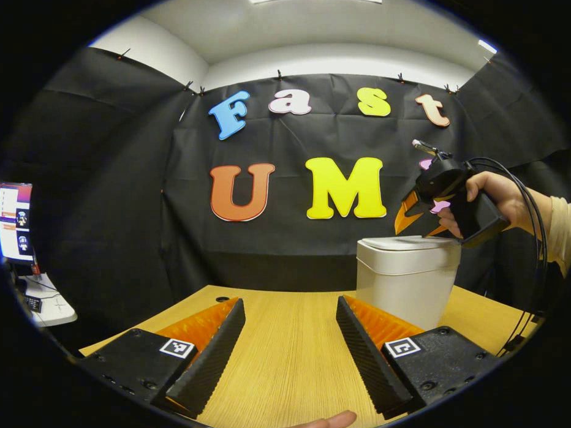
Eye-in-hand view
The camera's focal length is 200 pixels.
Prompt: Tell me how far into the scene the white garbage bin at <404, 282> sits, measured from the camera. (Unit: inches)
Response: 10.0

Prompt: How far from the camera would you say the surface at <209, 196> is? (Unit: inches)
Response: 31.7

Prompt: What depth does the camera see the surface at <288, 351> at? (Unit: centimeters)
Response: 33.2

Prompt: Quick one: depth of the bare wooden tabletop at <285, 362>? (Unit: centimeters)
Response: 28.7

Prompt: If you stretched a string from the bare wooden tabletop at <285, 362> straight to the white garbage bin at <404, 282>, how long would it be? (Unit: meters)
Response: 0.294

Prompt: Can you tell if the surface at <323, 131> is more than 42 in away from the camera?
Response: Nope.

